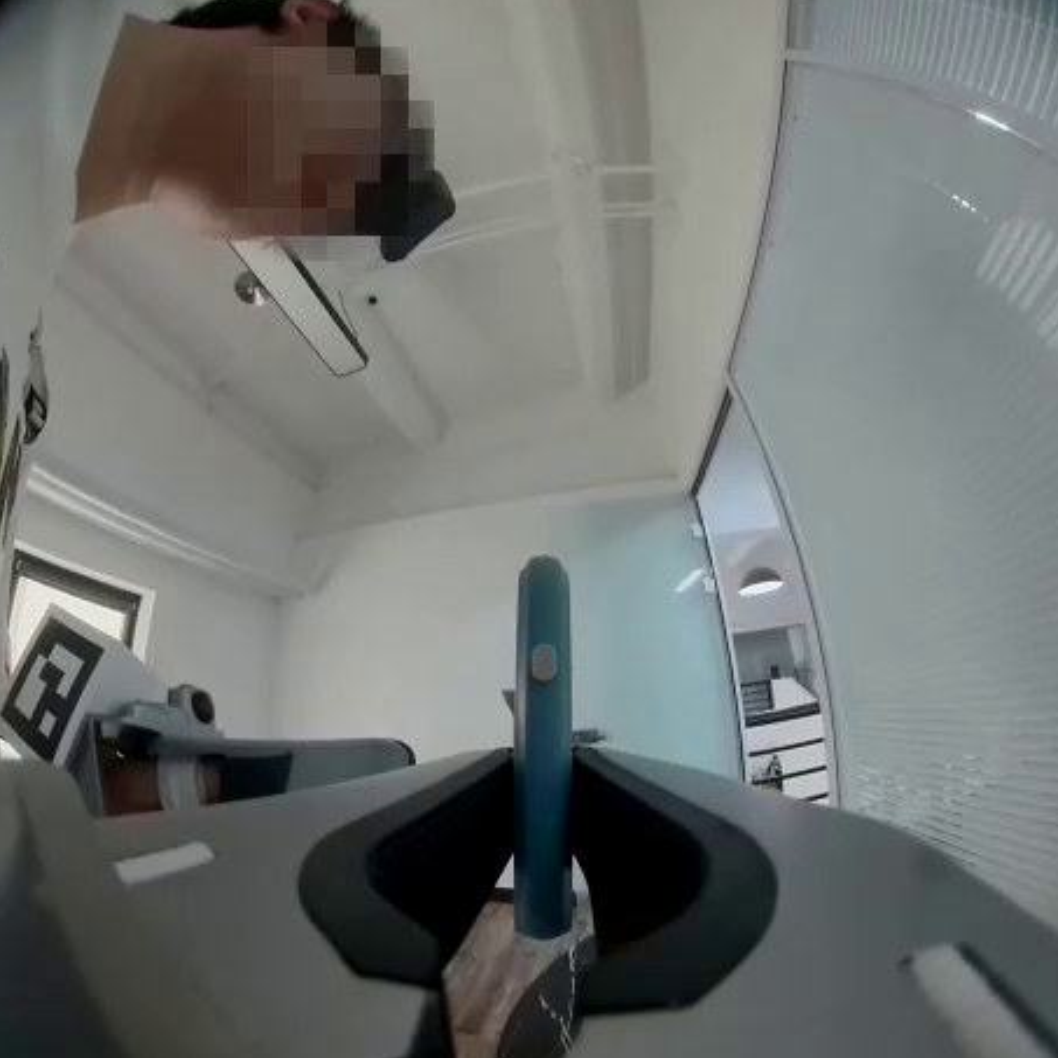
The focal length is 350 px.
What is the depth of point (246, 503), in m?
2.14
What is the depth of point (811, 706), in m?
1.88
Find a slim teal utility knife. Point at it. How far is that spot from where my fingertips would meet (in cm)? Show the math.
Where the fingertips would meet: pixel (529, 743), depth ≈ 10.7 cm
Slim teal utility knife: pixel (543, 739), depth ≈ 9.2 cm
Forward = object depth − fingertip depth = 9.2 − 10.7 = -1.5 cm
Right of the fingertips ≈ 0.5 cm
Down from the fingertips ≈ -0.9 cm
Distance = √(forward² + right² + down²) = √((-1.5)² + 0.5² + (-0.9)²) = 1.8 cm
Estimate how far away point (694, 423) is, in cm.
174.1
